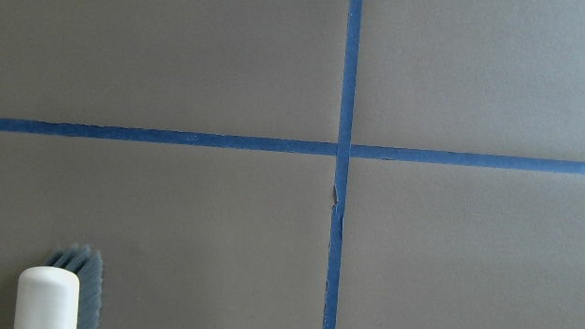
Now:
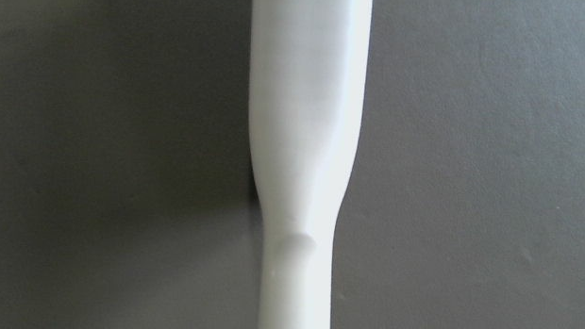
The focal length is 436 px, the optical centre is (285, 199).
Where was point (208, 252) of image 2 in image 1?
out of view
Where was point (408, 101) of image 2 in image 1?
out of view
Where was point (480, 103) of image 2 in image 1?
out of view
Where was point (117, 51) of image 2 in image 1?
out of view
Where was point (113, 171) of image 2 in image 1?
out of view
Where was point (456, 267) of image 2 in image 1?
out of view
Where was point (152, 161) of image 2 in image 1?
out of view
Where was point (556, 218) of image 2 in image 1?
out of view
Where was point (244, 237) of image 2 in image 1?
out of view
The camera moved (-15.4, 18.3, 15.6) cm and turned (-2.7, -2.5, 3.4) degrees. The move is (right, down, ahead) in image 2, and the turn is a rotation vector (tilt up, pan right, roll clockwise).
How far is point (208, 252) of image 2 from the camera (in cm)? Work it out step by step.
Match in image 1: out of view, so can't triangulate
Estimated depth ~ 20.7 cm
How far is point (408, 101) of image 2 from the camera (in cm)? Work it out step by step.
Match in image 1: out of view, so can't triangulate
Estimated depth ~ 20.2 cm
